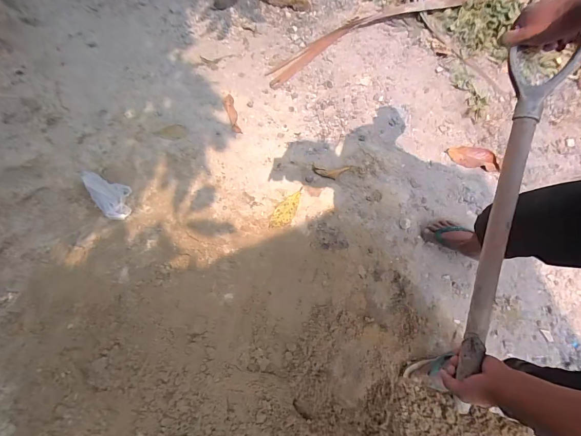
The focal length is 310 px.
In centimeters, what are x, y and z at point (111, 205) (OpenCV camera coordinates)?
(-63.5, -4.3, 110.8)

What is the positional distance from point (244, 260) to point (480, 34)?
1.50 meters

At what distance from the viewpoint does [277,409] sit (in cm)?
87.9

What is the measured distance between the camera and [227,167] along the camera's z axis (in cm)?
126.5

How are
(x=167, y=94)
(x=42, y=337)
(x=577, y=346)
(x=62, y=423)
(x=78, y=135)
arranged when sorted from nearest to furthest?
(x=62, y=423) < (x=42, y=337) < (x=577, y=346) < (x=78, y=135) < (x=167, y=94)

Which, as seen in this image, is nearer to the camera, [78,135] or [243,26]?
[78,135]

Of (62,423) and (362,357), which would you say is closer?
(62,423)

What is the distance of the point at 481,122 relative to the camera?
4.321ft

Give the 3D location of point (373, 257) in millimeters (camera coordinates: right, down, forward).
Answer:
(306, 145, 1150)

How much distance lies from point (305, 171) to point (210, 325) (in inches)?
26.58

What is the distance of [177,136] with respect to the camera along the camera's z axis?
1314 mm

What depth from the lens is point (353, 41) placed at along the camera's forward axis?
1440mm

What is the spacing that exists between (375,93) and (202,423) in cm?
136.0

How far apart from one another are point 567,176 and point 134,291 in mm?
1668

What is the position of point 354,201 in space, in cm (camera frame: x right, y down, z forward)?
(24.9, -6.3, 122.3)

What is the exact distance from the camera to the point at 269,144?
1317 mm

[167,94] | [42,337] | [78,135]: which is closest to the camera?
[42,337]

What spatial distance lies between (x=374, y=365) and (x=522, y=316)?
1.784 ft

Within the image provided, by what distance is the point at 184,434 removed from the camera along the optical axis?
820mm

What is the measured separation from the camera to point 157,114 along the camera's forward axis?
1.35m

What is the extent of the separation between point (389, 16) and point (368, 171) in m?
0.80

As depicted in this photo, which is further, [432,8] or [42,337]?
[432,8]

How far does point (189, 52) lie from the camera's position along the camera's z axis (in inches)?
58.19
